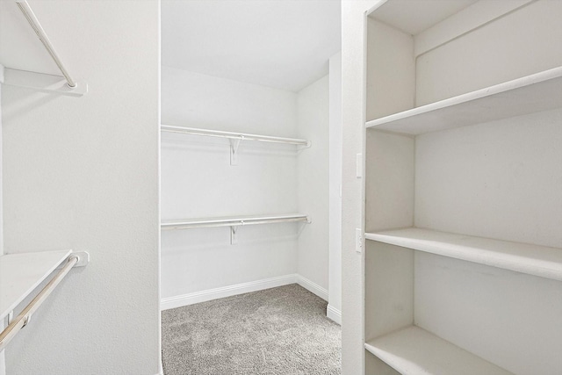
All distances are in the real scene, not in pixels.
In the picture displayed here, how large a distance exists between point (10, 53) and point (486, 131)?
1.85 metres

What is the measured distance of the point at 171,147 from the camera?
2.67m

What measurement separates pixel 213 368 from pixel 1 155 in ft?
5.74

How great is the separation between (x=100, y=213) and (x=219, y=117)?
183cm

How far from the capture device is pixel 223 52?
2391 mm

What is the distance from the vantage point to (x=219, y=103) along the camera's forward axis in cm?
293

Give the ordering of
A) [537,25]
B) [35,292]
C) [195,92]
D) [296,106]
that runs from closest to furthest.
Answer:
[537,25] → [35,292] → [195,92] → [296,106]

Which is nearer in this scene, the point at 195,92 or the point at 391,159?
the point at 391,159

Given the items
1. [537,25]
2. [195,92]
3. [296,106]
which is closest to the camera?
[537,25]

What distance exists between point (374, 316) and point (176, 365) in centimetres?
160

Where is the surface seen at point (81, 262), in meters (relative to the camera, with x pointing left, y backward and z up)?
(1.05, -1.34, -0.39)

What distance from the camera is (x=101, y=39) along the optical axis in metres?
1.39

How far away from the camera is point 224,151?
294 cm

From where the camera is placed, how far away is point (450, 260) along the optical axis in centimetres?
96

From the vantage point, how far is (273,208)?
324cm

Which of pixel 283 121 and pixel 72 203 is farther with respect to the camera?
pixel 283 121

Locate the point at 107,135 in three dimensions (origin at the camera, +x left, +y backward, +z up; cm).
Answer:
(96, -140, 29)

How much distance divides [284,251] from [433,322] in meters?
2.39

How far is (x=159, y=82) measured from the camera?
154 centimetres

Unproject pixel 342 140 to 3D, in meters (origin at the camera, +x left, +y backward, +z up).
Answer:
(-0.35, -1.43, 0.26)

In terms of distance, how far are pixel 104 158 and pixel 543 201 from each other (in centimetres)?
186

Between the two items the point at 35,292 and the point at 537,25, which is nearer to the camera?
the point at 537,25

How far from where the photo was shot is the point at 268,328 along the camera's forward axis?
89.4 inches
